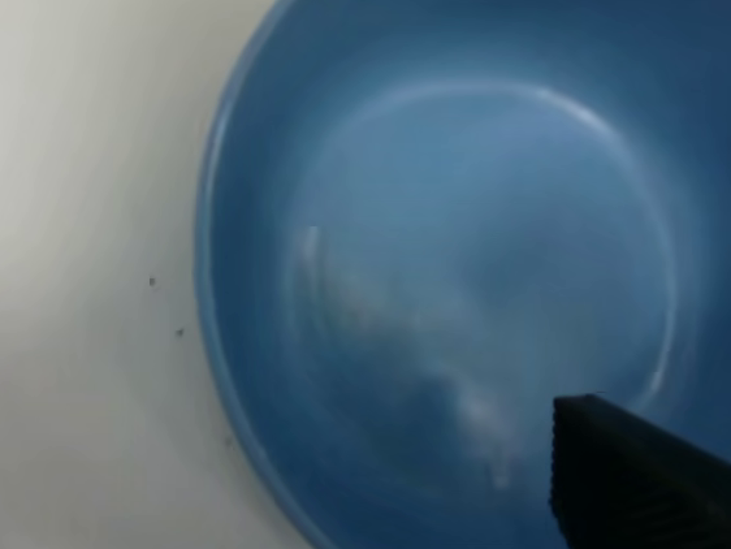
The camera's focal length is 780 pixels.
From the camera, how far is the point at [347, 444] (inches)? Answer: About 7.2 inches.
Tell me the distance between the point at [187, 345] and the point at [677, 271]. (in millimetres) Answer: About 127 millimetres.
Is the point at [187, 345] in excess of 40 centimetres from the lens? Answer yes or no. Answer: No.
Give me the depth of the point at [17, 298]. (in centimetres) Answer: About 18.5 centimetres.
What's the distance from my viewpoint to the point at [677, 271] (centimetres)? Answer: About 20.8 centimetres.
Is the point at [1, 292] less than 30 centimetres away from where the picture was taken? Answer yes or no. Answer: Yes.
